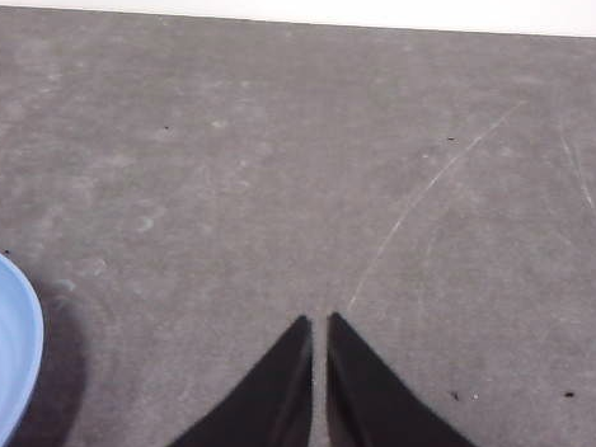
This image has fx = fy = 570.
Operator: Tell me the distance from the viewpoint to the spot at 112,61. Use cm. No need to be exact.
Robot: 54
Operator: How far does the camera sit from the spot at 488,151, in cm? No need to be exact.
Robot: 44
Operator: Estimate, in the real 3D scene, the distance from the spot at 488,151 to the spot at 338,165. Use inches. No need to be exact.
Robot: 5
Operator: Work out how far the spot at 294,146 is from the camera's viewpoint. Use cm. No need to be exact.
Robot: 43
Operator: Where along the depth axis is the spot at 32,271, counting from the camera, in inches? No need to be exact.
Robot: 12
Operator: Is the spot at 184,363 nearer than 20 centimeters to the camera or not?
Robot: no
